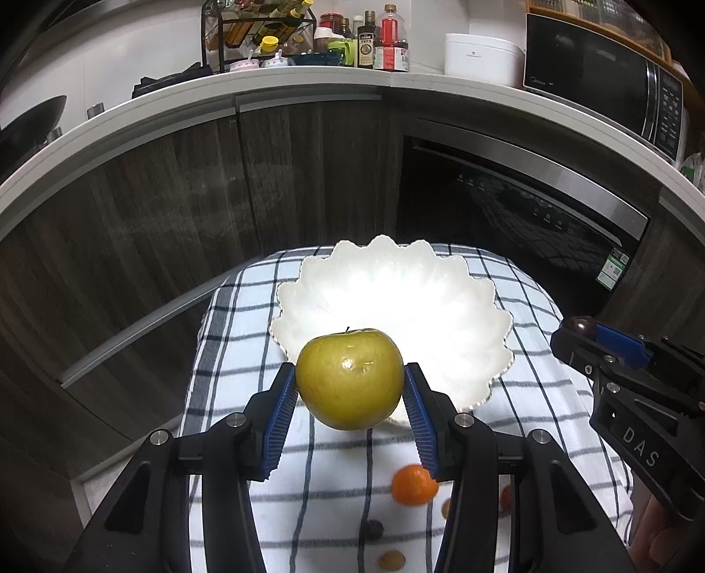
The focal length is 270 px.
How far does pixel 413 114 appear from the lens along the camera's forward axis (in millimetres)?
528

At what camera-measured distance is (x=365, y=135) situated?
566mm

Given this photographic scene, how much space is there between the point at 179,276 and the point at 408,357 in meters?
0.440

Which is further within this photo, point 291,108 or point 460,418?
point 291,108

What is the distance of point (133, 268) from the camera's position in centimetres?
37.1

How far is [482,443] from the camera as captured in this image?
2.43 inches

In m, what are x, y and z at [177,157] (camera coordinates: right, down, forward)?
(-0.280, -0.233, 0.330)

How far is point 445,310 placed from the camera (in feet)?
1.227

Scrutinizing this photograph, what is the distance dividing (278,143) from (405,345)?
1.394 feet

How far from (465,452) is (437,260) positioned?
355 mm

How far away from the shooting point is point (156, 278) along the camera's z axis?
1.367 ft

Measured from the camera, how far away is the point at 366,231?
30.18 inches

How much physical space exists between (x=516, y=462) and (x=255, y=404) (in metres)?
0.087

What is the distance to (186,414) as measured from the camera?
10.01 inches

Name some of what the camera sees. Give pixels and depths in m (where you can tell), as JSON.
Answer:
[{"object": "white kitchen worktop", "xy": [308, 79], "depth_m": 0.373}, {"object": "bench stand dark cabinets", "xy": [154, 220], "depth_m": 0.360}, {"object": "built-in appliance", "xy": [520, 207], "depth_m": 0.457}, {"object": "green apple", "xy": [350, 379], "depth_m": 0.097}, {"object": "microwave", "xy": [603, 83]}, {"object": "scalloped white bowl", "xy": [396, 282], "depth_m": 0.405}]

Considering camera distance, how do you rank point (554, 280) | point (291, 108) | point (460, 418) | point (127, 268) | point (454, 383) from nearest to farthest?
point (460, 418)
point (454, 383)
point (127, 268)
point (291, 108)
point (554, 280)

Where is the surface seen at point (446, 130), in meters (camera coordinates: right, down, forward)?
(0.217, -0.378, 0.489)

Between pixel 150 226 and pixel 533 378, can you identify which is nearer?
pixel 533 378
